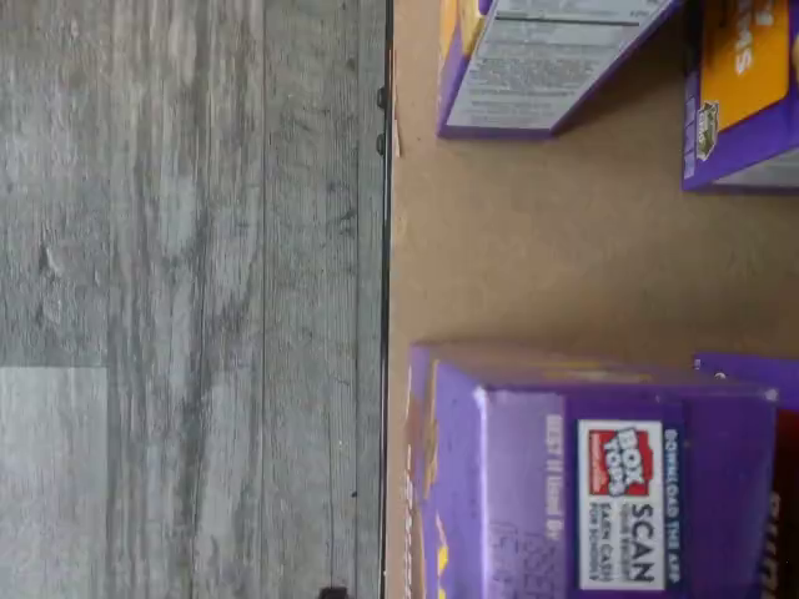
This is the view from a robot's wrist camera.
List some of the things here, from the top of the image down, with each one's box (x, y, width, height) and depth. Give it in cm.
1. purple cardboard box: [437, 0, 245, 137]; 22.4 cm
2. purple cardboard box: [683, 0, 116, 190]; 26.6 cm
3. purple cardboard box: [404, 343, 373, 256]; 11.3 cm

